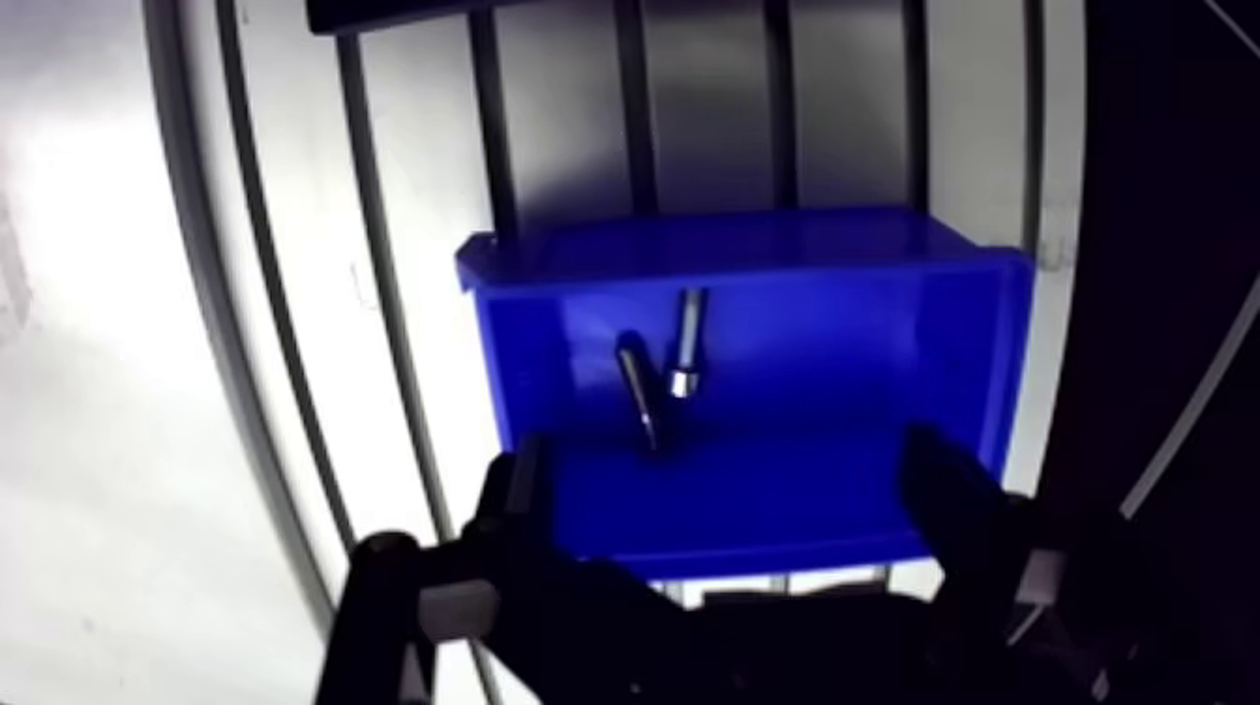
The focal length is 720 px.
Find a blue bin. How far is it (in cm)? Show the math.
Position in the image: (869, 312)
Opposite edges: (742, 215), (762, 573)
Size in pixels = √((762 − 742)² + (573 − 215)²) = 359 px
True size ≈ 11.7 cm
Distance from the camera = focal length × true size ÷ size in pixels = 720 × 11.7 ÷ 359 = 23.5 cm
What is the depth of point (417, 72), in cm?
23.2
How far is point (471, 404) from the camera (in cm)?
28.5
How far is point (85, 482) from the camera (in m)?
0.305
